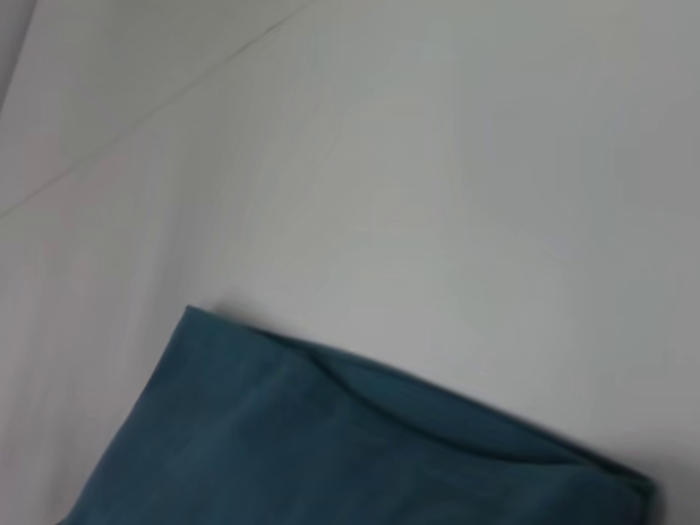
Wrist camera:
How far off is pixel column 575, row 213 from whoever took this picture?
9.5in
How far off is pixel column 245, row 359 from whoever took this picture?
13.3in
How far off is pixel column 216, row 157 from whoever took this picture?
17.6in
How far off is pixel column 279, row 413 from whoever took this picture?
11.9in
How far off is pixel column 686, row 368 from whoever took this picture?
7.7in
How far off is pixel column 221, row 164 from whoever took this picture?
17.3in
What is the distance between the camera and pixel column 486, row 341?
9.7in
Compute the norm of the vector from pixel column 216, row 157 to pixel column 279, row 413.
8.1in
